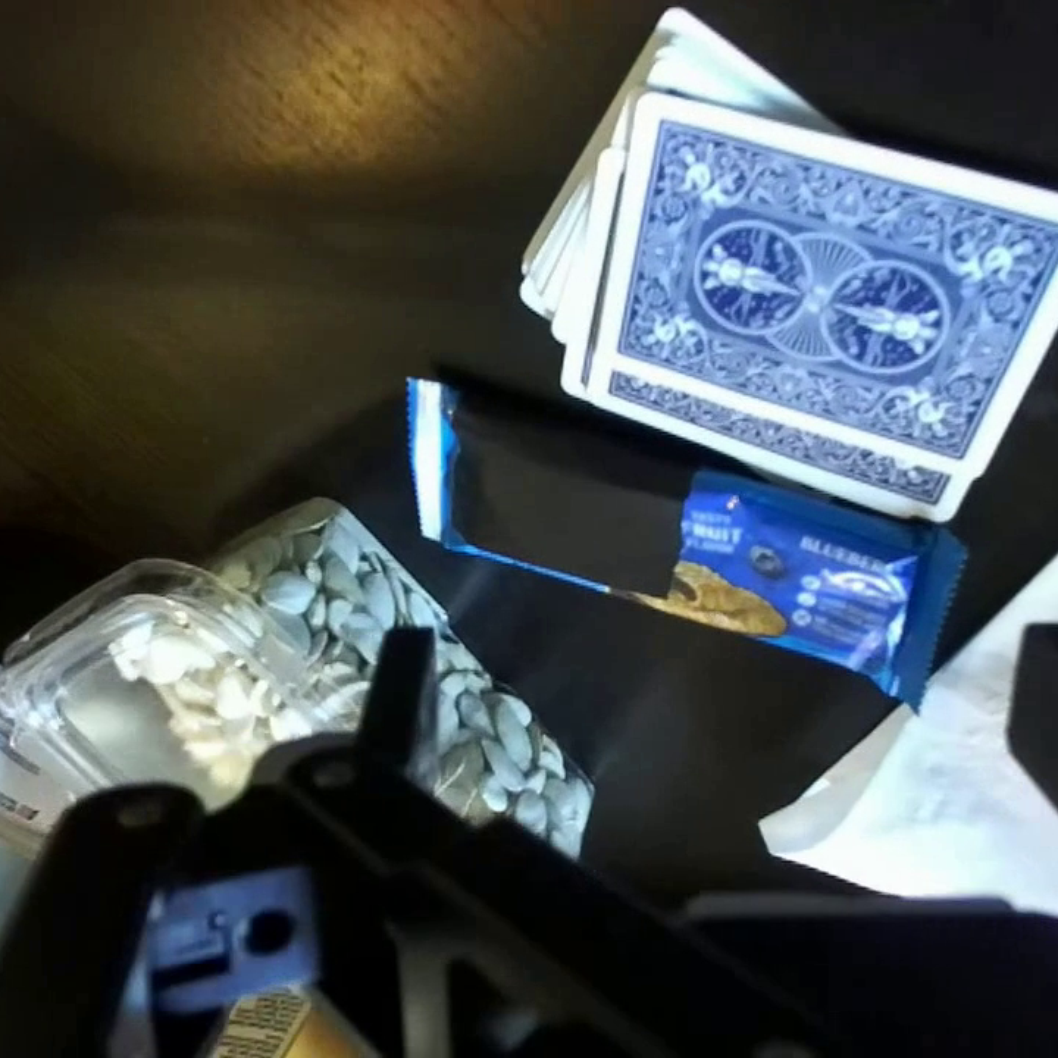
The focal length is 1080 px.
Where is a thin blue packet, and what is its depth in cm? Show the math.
Position in the image: (578, 501)
Edge pixels: (411, 455), (943, 621)
Size in the image = sqrt((943 - 411)^2 + (621 - 455)^2) = 557 px
True size ≈ 14.0 cm
Distance from the camera = focal length * true size / size in the image = 1080 * 14.0 / 557 = 27.1 cm
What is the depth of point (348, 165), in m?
0.253
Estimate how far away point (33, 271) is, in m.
0.317
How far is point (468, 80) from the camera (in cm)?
22.8
